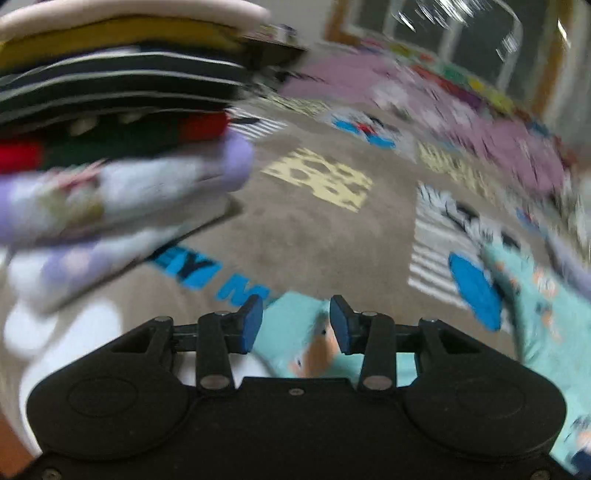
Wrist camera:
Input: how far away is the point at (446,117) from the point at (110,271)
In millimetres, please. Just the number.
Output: 1478
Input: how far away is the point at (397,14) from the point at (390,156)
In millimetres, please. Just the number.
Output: 1371
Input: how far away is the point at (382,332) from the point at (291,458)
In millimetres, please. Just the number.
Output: 57
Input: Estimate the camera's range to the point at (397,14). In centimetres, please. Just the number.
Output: 118.2
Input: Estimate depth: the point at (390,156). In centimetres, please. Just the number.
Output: 59.6
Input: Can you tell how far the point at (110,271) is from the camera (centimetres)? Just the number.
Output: 17.0
